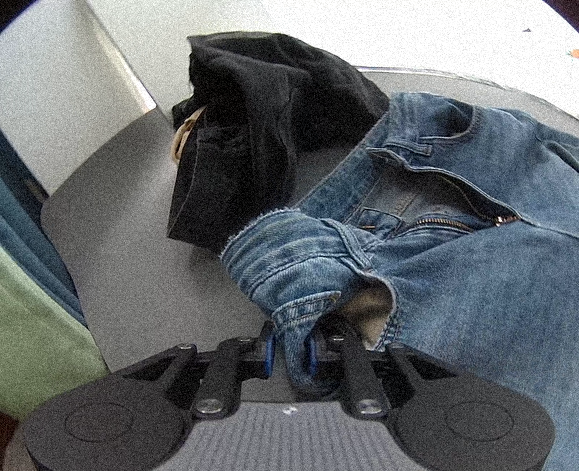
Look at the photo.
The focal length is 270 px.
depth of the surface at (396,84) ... 17.6 inches
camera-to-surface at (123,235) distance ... 15.5 inches
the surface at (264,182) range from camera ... 9.0 inches
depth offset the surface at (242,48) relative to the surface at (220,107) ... -2.7 inches
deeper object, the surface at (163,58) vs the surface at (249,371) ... the surface at (163,58)
